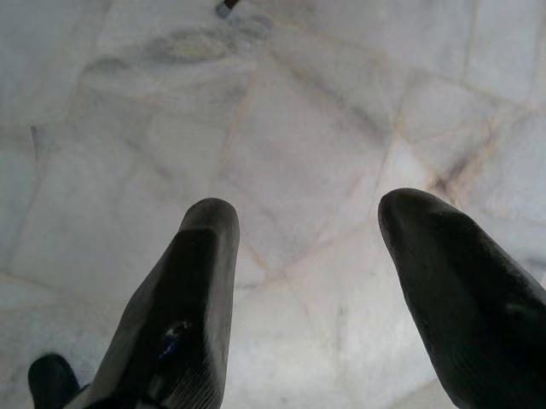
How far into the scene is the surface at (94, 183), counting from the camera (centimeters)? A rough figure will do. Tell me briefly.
It's 65 centimetres away.
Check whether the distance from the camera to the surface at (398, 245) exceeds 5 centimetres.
yes
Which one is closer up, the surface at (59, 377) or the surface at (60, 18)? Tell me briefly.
The surface at (59, 377) is nearer.
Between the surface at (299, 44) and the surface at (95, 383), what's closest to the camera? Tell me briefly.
That would be the surface at (95, 383).
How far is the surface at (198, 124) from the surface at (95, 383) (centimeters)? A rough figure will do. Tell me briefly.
Just about 65 centimetres.
